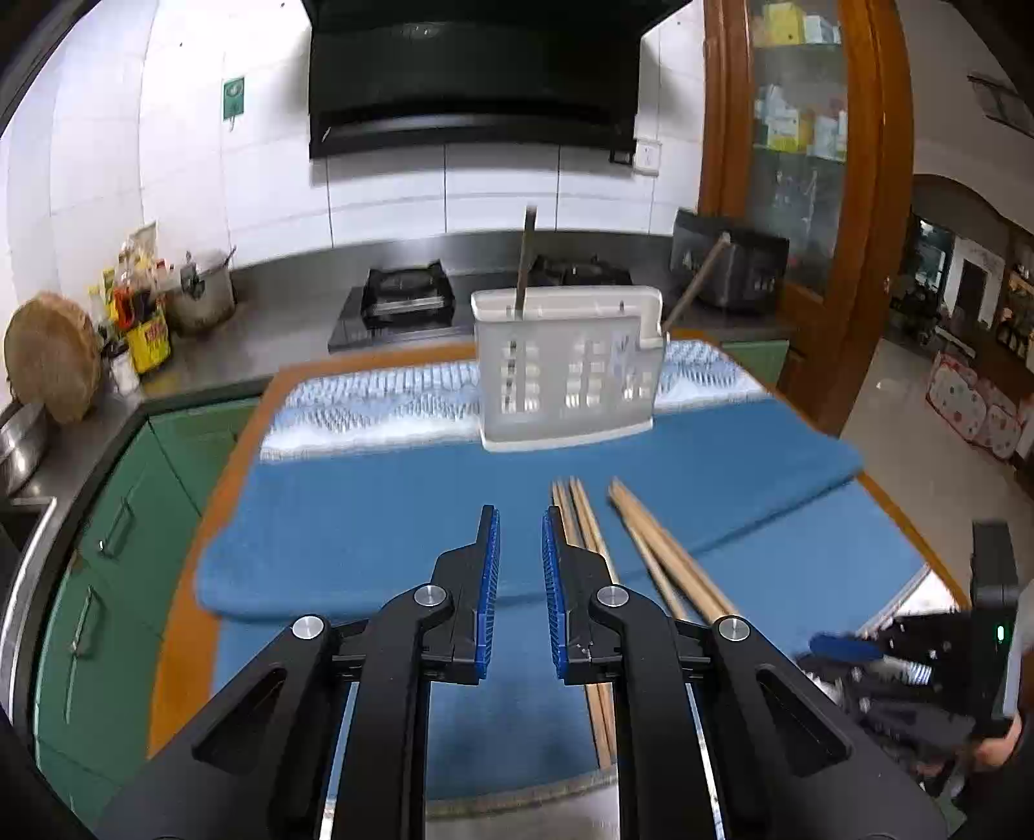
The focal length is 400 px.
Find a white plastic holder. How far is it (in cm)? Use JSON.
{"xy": [572, 371], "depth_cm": 36.5}
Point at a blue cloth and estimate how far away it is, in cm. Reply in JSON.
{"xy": [335, 535], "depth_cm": 30.0}
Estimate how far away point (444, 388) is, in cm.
49.7
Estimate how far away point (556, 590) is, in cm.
8.4
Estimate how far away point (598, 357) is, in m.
0.362
